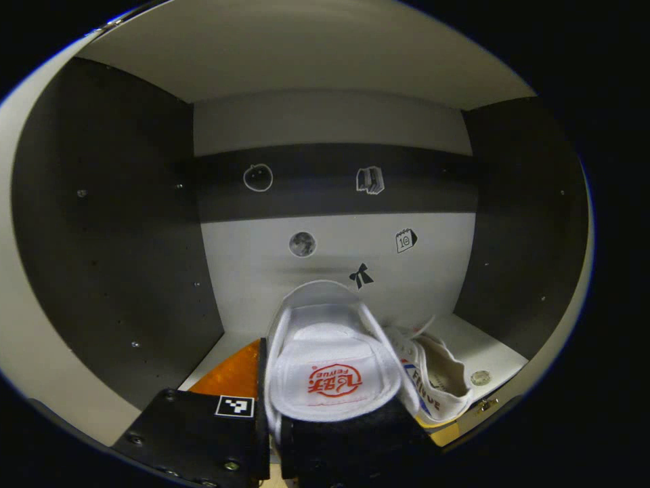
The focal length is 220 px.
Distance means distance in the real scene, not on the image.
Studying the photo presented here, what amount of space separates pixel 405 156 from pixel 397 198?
0.242 feet

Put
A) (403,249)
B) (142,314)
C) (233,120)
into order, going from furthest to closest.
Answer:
1. (403,249)
2. (233,120)
3. (142,314)

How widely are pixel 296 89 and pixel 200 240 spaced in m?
0.30

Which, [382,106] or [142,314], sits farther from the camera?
[382,106]

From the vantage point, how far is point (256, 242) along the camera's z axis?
304 mm

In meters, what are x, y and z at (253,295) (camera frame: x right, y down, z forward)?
(-0.114, 0.097, 0.331)

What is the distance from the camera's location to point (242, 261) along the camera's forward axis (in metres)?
0.31

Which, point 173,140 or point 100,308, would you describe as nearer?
point 100,308

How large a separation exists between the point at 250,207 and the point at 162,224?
0.411 feet

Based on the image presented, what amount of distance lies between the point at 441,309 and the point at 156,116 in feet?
1.91

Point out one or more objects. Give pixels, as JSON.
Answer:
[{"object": "white shoe", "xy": [327, 352]}]

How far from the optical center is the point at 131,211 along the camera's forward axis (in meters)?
0.14

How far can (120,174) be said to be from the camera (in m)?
0.11

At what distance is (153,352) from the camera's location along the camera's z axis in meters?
0.14

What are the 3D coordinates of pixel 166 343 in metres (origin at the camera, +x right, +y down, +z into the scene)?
(-0.170, 0.130, 0.170)

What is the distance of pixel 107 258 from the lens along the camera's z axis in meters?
0.10

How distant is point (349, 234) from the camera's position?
0.31 metres

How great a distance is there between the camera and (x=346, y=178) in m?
0.29
